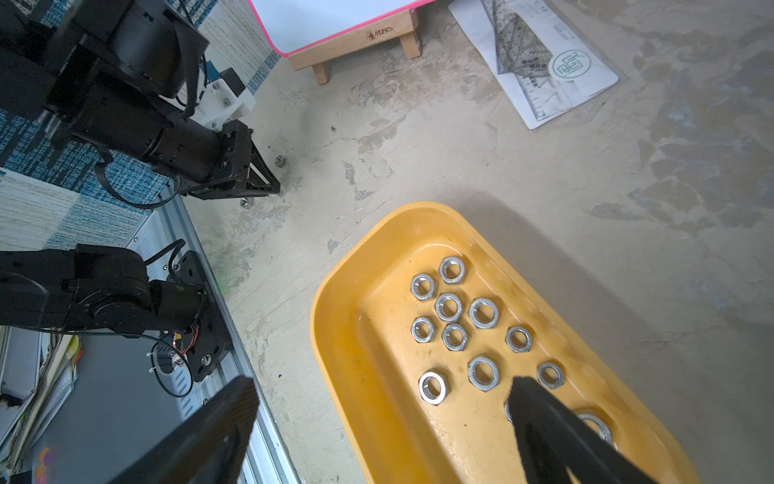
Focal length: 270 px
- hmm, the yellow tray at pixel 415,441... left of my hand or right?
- Right, as far as I can tell.
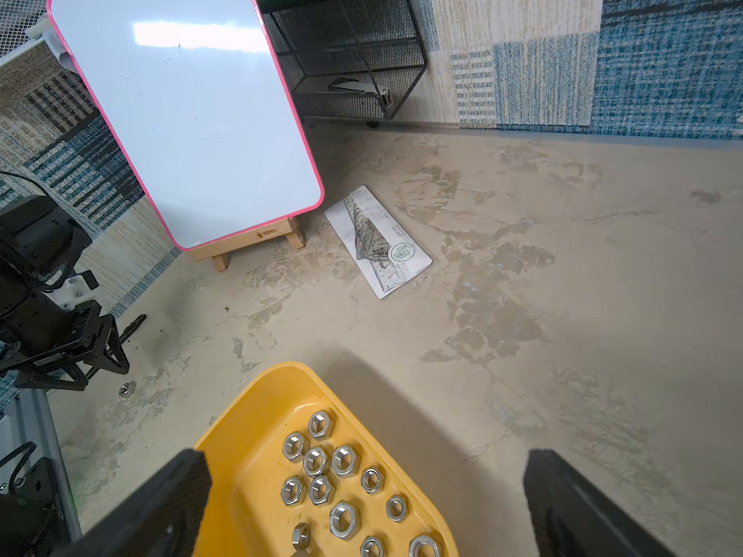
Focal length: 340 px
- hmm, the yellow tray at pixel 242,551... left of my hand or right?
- Left, as far as I can tell.
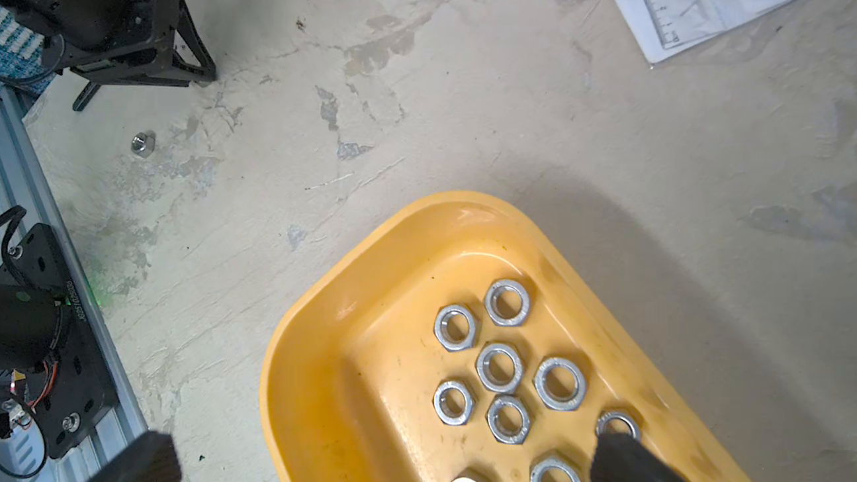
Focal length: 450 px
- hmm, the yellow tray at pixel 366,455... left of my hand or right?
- Left, as far as I can tell.
